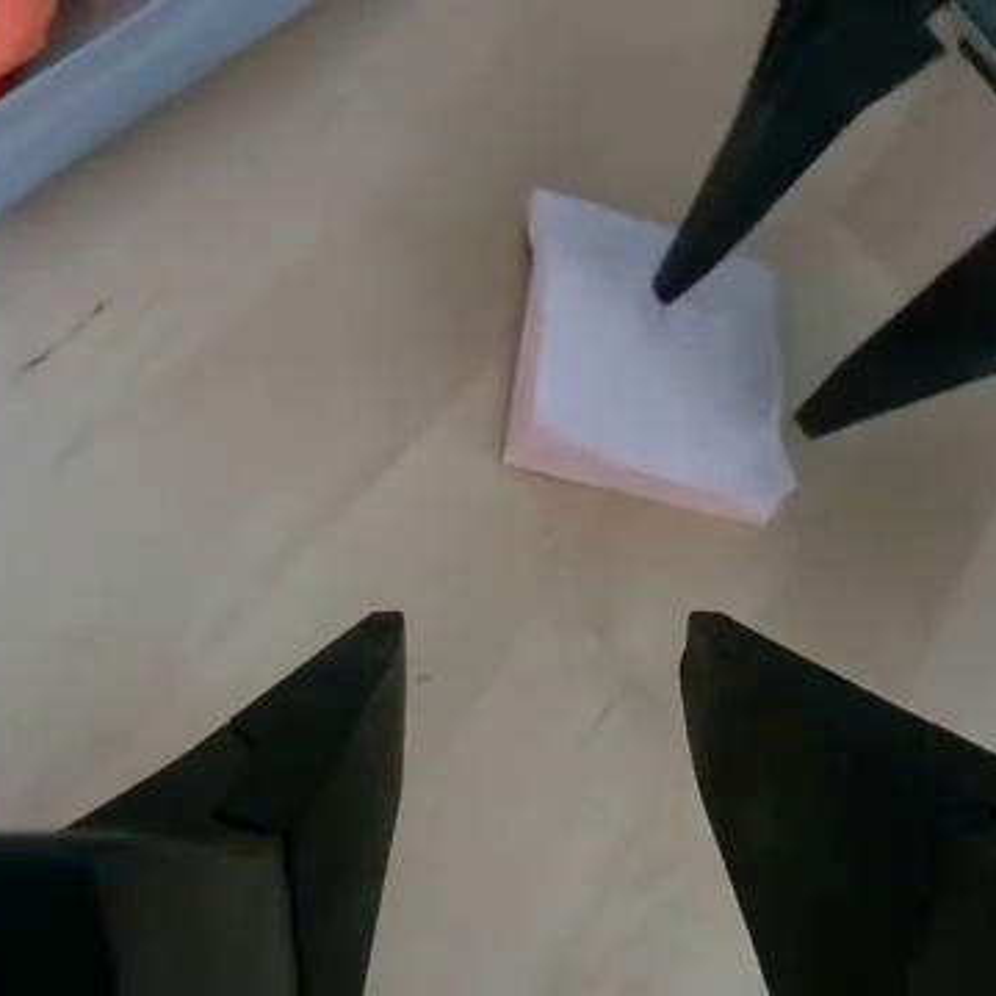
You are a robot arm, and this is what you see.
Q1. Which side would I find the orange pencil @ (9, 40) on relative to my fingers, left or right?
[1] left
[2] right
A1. 1

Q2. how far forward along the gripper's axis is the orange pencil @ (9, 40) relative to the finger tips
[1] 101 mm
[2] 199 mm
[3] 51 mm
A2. 1

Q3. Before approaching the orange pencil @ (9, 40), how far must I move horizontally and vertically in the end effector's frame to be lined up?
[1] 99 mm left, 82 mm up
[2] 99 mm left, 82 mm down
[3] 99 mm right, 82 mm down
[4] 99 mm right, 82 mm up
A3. 1

